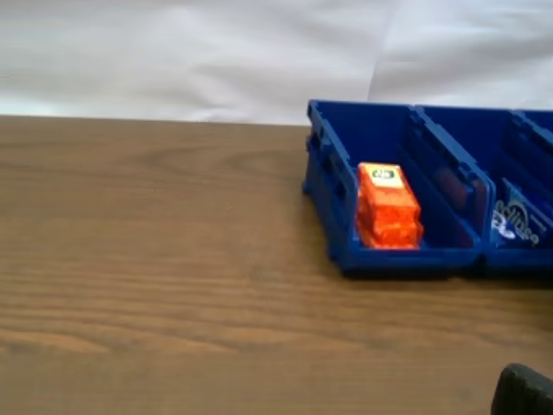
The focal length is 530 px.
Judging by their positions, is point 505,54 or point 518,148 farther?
point 505,54

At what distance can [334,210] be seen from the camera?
16.14 inches

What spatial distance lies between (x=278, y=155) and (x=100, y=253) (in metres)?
0.239

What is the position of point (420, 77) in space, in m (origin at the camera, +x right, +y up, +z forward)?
(0.165, 0.151, 0.626)

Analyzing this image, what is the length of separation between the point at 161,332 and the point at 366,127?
0.276 meters

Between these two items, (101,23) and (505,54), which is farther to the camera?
(505,54)

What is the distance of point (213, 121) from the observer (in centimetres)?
62.1

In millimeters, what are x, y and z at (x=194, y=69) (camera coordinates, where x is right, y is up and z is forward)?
(-93, 155, 582)

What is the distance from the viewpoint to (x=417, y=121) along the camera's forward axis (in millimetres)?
477

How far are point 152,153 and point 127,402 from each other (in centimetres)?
30.5

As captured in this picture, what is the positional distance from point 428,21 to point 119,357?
48.2 centimetres

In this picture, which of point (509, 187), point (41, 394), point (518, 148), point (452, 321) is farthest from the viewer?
point (518, 148)

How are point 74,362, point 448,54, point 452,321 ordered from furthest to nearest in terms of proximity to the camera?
point 448,54 > point 452,321 > point 74,362

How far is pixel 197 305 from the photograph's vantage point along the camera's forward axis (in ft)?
1.175

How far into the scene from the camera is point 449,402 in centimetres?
31.6

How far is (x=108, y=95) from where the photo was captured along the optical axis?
585 mm

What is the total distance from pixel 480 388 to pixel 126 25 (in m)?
0.467

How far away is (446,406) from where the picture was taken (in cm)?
31.4

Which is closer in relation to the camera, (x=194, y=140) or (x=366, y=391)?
(x=366, y=391)

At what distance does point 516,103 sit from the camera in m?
0.666

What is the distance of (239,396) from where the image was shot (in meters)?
0.300

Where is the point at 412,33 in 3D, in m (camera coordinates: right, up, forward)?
(0.148, 0.193, 0.595)

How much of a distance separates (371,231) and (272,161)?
0.165 metres
